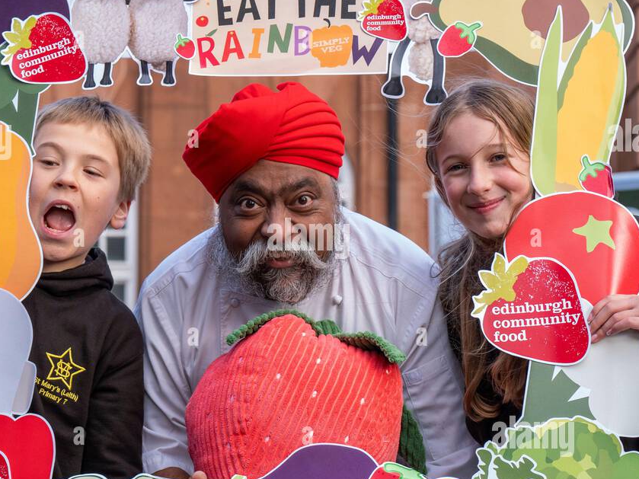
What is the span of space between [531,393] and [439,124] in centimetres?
72

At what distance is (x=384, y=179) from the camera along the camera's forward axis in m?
3.84

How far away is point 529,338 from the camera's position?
2.63m

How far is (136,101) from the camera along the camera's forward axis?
3636 millimetres

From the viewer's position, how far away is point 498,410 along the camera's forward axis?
2670mm

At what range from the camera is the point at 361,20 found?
2.76 meters

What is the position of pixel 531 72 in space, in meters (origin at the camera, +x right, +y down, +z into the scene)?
(0.53, -0.42, 2.72)

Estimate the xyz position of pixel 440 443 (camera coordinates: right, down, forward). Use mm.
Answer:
(308, 520, 2718)

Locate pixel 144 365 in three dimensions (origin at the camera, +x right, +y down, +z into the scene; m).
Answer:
(-0.46, 0.33, 2.81)

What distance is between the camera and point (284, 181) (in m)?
2.69

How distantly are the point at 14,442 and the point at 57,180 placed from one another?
67 centimetres

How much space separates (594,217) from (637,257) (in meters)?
0.14

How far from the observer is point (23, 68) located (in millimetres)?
2783

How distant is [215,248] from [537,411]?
939mm

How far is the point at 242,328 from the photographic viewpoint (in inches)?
105

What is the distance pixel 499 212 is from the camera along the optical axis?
105 inches

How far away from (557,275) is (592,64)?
542 mm

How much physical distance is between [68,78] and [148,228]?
1829mm
